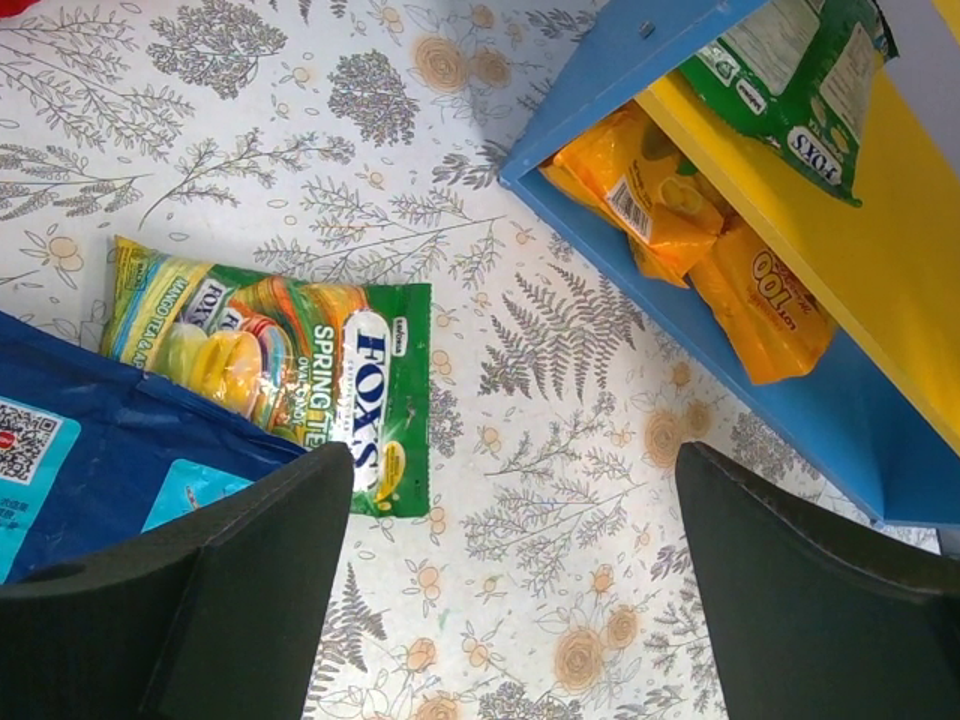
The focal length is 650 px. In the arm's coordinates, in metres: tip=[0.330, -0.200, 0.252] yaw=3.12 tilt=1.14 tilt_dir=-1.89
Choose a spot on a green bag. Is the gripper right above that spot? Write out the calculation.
Green bag: pixel (278, 368)
Where the gripper would land: (281, 467)
Gap right in the image ≈ -0.012 m
Gap up in the image ≈ 0.049 m
Image right, in the arm's axes = (cos(yaw), sin(yaw)) = (cos(3.12), sin(3.12)) = (-1.000, 0.022)
Image up, in the arm's axes = (-sin(yaw), cos(yaw)) = (-0.022, -1.000)
Move = gap right · image right + gap up · image up = -0.012 · (-1.000, 0.022) + 0.049 · (-0.022, -1.000) = (0.011, -0.049) m
Goal = tip + move = (0.330, -0.200) + (0.011, -0.049) = (0.341, -0.249) m
Distance to move = √(0.011² + (-0.049)²) = 0.050 m
Lined up (within 0.02 m)? 0.050 ≥ 0.02, so no
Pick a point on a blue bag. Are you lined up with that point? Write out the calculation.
Blue bag: pixel (9, 465)
Where the gripper would land: (281, 467)
Gap right in the image ≈ -0.112 m
Gap up in the image ≈ -0.002 m
Image right, in the arm's axes = (cos(yaw), sin(yaw)) = (cos(3.12), sin(3.12)) = (-1.000, 0.022)
Image up, in the arm's axes = (-sin(yaw), cos(yaw)) = (-0.022, -1.000)
Move = gap right · image right + gap up · image up = -0.112 · (-1.000, 0.022) + (-0.002) · (-0.022, -1.000) = (0.112, 0.000) m
Goal = tip + move = (0.330, -0.200) + (0.112, 0.000) = (0.442, -0.200) m
Distance to move = √(0.112² + 0.000²) = 0.112 m
Lined up (within 0.02 m)? 0.112 ≥ 0.02, so no
